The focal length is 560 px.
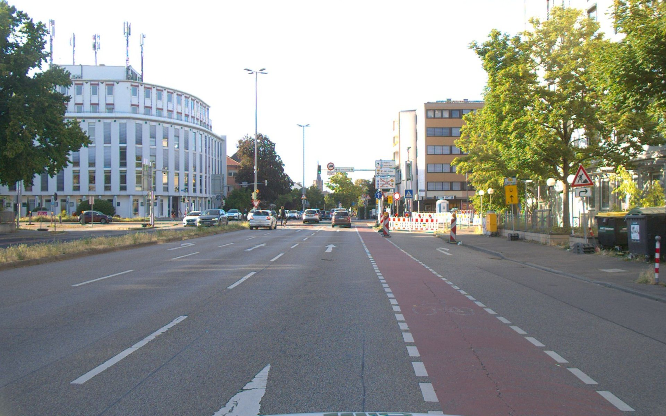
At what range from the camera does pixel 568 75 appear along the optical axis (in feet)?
77.4

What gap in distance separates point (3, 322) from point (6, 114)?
3505cm

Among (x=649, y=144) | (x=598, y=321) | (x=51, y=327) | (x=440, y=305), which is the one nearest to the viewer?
(x=51, y=327)

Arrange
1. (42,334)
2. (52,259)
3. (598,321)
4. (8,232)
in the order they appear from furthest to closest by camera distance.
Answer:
(8,232) > (52,259) > (598,321) > (42,334)

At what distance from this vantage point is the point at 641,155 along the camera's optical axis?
2709 cm

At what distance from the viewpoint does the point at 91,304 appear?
909 cm

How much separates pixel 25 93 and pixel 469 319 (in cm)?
4114

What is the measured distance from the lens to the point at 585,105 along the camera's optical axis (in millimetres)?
23411

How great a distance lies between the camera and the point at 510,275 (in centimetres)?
1397

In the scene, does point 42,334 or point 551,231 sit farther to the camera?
point 551,231

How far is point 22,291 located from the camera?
34.0 ft

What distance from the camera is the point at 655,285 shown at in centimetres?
1143

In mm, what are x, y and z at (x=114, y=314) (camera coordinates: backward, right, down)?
(-8180, -3275, 1531)

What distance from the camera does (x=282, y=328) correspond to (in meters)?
7.35

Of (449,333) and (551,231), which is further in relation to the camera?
(551,231)

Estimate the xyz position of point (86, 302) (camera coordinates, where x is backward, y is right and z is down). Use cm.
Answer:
(-919, -413, 153)

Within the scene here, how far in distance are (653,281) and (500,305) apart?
189 inches

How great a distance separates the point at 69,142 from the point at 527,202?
1261 inches

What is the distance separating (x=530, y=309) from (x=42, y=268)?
38.9 ft

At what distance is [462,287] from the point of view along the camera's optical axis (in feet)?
37.5

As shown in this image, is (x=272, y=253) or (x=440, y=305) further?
(x=272, y=253)

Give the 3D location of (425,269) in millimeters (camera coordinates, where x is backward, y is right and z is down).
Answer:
(-14796, 2291, 1646)

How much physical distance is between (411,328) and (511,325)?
148cm
